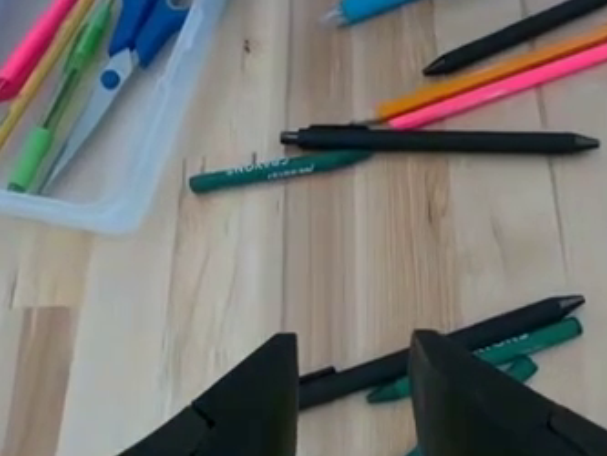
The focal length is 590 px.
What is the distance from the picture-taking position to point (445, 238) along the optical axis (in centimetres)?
26.0

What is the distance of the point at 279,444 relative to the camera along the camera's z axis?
0.266 feet

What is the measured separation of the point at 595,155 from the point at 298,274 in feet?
0.469

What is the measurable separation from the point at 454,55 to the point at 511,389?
0.805 ft

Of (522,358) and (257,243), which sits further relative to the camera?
(257,243)

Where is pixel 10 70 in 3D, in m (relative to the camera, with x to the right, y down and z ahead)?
(-0.164, -0.088, 0.332)

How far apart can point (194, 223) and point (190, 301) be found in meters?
0.040

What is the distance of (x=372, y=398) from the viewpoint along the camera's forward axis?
0.231m

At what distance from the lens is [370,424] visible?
231 millimetres

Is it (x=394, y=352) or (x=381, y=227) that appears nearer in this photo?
(x=394, y=352)

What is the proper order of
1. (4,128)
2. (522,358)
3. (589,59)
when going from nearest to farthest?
1. (522,358)
2. (589,59)
3. (4,128)

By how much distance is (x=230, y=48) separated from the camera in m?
0.332

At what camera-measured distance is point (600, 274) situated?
0.241 m

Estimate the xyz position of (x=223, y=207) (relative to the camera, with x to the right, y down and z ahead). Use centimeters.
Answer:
(-3.9, -1.0, 28.7)

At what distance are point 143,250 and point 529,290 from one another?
177mm

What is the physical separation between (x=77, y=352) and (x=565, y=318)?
0.212 m

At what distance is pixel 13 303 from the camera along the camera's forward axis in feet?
0.935

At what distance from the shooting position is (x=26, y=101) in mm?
320

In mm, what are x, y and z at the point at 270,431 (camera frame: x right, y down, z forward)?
(-4, 25, 71)

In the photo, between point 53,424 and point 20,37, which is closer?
point 53,424

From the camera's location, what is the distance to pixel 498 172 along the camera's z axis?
26.9 cm

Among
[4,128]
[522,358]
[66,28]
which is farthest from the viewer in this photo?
[66,28]

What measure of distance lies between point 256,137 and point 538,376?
173 millimetres
